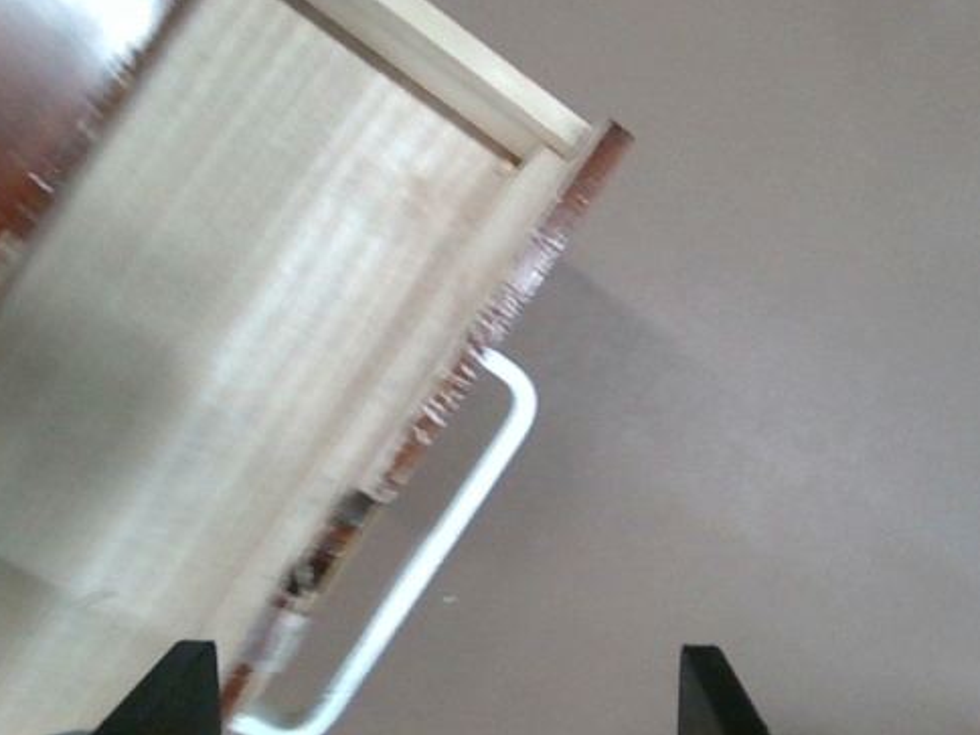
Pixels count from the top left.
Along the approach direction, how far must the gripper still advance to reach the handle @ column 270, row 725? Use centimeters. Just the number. 9.8
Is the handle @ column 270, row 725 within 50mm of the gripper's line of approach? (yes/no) No.
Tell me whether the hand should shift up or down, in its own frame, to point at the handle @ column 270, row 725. down
